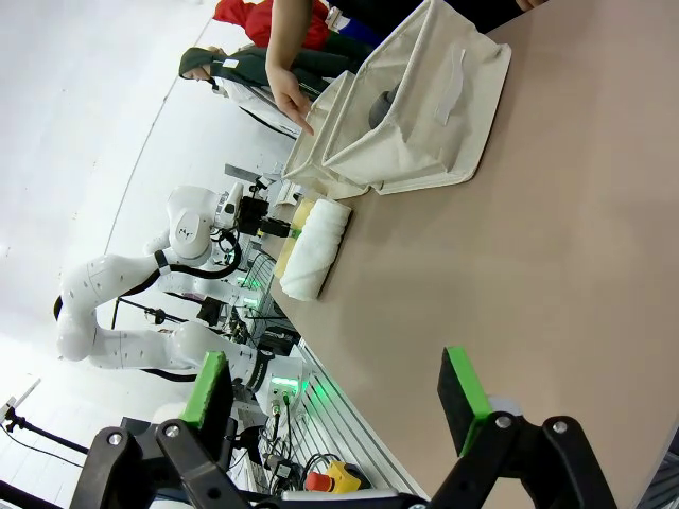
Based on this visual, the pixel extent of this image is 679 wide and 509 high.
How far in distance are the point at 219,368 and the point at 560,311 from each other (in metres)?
0.26

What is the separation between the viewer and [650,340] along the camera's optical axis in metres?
0.18

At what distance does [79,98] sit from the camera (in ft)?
12.06

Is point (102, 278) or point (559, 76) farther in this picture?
point (102, 278)

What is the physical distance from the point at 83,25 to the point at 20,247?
9.877ft

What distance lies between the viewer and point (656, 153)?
8.35 inches

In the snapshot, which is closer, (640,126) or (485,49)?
(640,126)

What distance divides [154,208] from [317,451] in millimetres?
4085

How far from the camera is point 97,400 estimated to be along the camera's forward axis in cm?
347.2

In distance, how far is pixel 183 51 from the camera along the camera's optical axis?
416.6 centimetres

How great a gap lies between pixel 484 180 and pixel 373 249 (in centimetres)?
24.6

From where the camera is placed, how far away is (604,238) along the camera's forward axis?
24.6 centimetres

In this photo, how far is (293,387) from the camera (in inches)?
40.92

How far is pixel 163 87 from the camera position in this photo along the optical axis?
4.10 meters

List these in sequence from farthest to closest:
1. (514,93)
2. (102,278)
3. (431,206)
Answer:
(102,278) > (431,206) > (514,93)

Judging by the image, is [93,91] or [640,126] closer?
[640,126]

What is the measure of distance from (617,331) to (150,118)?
494.6 cm

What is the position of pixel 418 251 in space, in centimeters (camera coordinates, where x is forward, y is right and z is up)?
(49.4, 10.2, 1.4)

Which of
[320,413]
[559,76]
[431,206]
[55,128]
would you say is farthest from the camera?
[55,128]

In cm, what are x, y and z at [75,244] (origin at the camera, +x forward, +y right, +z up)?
(381.7, -315.5, 21.4)

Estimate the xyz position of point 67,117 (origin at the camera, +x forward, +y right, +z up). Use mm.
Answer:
(3644, -3375, 1795)

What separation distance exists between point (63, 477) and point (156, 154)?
11.921 ft

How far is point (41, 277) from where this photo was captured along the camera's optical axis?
3.67 m
